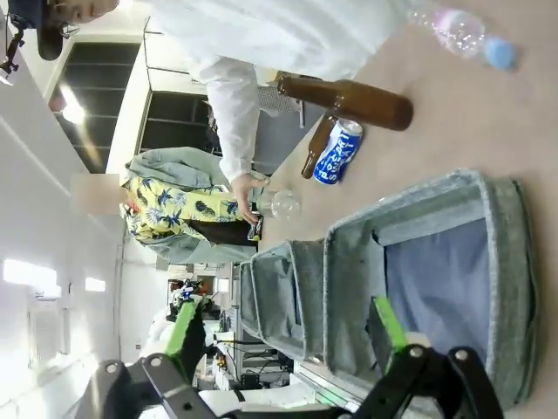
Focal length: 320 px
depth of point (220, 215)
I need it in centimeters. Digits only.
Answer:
131.8
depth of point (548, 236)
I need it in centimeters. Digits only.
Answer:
20.2
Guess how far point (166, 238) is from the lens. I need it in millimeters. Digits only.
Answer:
1441
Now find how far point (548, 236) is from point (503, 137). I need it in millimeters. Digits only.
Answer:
113
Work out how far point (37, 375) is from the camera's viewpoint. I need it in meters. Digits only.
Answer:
2.062
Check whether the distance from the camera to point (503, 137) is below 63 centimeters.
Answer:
Yes.
